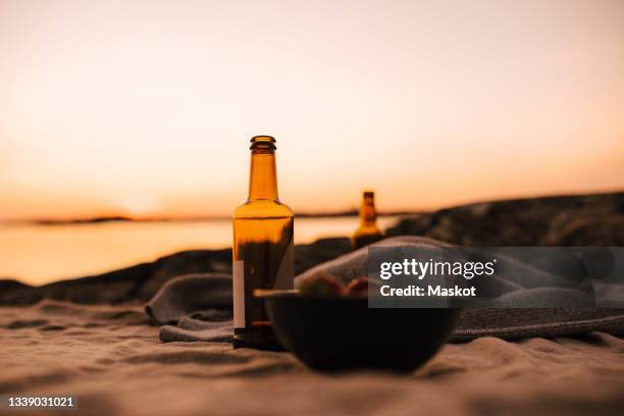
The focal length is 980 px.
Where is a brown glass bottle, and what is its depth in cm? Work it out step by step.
Pixel: (261, 248)
Opposite edges: (255, 346), (267, 136)
Span in the image = √((267 − 255)² + (346 − 136)²) = 210 px
Actual span ≈ 22.7 cm
Distance from the camera = focal length × actual span / span in the image = 980 × 22.7 / 210 = 105.9 cm
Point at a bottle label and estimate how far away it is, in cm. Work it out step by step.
Pixel: (239, 293)
Opposite edges: (238, 260), (239, 327)
Span in the image = √((239 − 238)² + (327 − 260)²) = 67 px
Actual span ≈ 7.2 cm
Distance from the camera = focal length × actual span / span in the image = 980 × 7.2 / 67 = 105.3 cm
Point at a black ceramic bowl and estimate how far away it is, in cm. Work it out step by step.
Pixel: (357, 332)
Opposite edges: (273, 324), (447, 339)
Span in the image = √((447 − 273)² + (339 − 324)²) = 175 px
Actual span ≈ 14.9 cm
Distance from the camera = focal length × actual span / span in the image = 980 × 14.9 / 175 = 83.4 cm
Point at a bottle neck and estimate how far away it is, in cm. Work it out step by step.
Pixel: (263, 175)
Opposite edges: (263, 149), (263, 199)
Span in the image = 199 − 149 = 50 px
Actual span ≈ 5.6 cm
Distance from the camera = focal length × actual span / span in the image = 980 × 5.6 / 50 = 109.8 cm
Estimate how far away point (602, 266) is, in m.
1.453
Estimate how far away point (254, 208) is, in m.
1.075
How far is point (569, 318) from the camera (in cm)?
118.2
